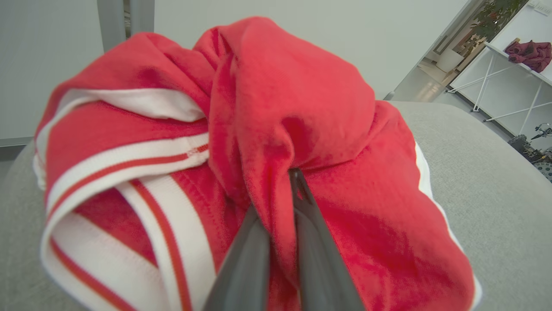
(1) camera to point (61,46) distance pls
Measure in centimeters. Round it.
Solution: 32 cm
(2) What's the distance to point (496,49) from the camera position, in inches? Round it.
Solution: 81 in
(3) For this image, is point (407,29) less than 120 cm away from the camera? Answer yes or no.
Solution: yes
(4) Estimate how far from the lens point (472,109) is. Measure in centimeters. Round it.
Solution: 232 cm
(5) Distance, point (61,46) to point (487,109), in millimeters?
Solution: 3454 mm
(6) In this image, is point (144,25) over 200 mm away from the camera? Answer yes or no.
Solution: yes
